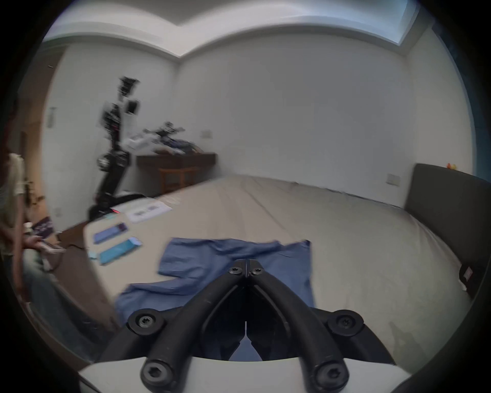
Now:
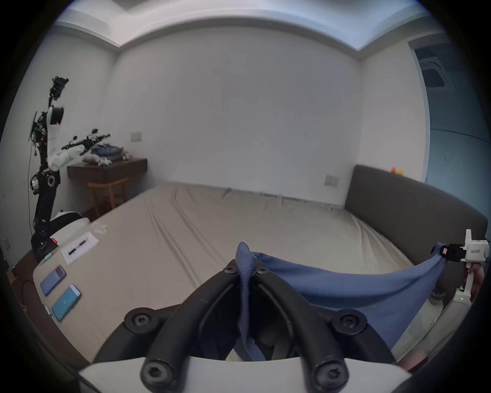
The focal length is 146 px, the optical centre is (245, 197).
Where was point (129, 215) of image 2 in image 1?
[201, 194]
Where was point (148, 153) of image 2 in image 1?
[217, 149]
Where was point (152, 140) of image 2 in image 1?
[221, 136]
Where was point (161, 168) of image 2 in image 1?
[230, 161]
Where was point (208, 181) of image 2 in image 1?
[274, 174]
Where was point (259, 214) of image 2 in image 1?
[325, 204]
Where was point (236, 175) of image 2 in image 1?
[302, 169]
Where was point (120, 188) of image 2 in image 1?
[189, 178]
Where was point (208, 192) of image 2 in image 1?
[276, 184]
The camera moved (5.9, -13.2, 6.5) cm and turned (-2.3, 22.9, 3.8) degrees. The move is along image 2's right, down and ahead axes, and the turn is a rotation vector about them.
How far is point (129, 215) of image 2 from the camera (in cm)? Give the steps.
In image 1: (201, 194)
Lens distortion: too large to triangulate
Estimated depth ≈ 68.5 cm
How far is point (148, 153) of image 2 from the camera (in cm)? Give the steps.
In image 1: (217, 149)
Lens distortion: too large to triangulate
Estimated depth ≈ 131.5 cm
